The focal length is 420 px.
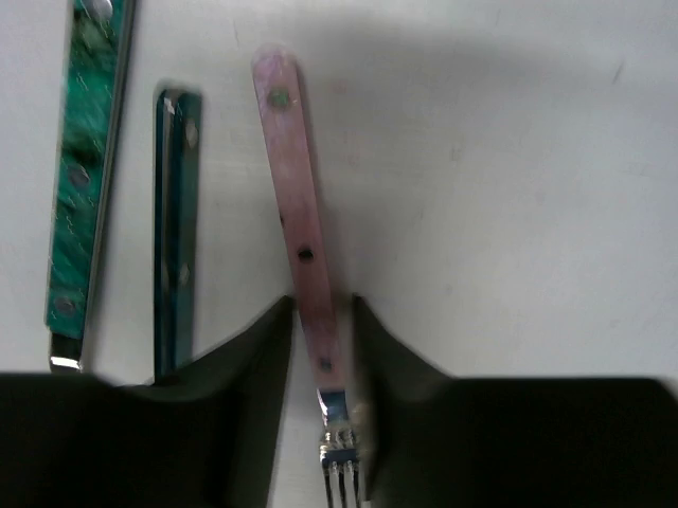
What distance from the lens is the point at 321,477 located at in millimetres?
197

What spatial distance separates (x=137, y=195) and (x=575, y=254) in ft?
0.476

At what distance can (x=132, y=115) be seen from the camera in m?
0.117

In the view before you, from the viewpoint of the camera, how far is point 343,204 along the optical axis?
13.1cm

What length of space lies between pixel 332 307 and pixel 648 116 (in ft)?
0.366

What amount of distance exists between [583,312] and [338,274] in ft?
0.302

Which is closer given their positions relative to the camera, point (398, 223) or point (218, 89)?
point (218, 89)

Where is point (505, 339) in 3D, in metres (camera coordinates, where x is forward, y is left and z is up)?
(0.157, -0.063, -0.030)

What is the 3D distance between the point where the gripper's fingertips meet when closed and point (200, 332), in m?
0.047

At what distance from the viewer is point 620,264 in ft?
0.467

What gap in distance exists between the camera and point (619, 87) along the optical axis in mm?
115

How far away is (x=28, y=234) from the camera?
134mm

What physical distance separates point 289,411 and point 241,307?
2.18 inches

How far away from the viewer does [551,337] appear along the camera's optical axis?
157mm

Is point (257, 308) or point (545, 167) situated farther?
point (257, 308)

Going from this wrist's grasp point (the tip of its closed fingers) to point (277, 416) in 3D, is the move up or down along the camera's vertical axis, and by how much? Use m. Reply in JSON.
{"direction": "down", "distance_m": 0.025}

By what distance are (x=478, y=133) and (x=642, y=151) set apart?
5.1 centimetres

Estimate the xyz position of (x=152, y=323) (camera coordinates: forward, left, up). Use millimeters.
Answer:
(152, 69, -23)

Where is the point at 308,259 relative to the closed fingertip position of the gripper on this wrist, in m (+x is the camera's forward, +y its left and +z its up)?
(-0.015, 0.004, 0.017)

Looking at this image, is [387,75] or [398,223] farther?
[398,223]

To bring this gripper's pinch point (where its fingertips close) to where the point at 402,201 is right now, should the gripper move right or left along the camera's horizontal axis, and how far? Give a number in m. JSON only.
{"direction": "right", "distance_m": 0.026}

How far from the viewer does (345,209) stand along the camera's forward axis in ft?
0.431

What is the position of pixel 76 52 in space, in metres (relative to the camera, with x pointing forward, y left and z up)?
(0.103, 0.066, 0.052)

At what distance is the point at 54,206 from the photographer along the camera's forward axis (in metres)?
0.119

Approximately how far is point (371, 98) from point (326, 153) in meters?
0.020
